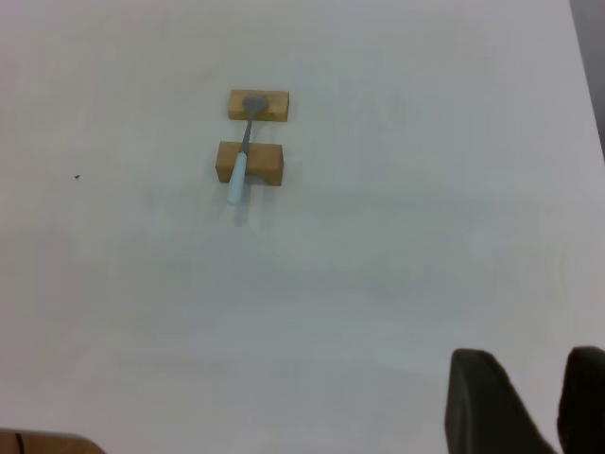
Which of the surface at (271,238) and the surface at (94,410) is at the greater distance from the camera? Answer in JSON.

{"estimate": "surface at (271,238)"}

What's the depth of the surface at (418,84) in this frame? Use inches. Answer in JSON.

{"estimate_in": 24.2}

What's the camera's distance to the surface at (520,367)? Use inches. Answer in JSON.

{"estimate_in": 18.3}

How far away does the surface at (255,345) sit from the point where this was shot? Use inches. Answer in JSON.

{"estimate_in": 18.7}

Report the depth value at the surface at (504,63). Use inches. Answer in JSON.

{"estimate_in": 24.7}

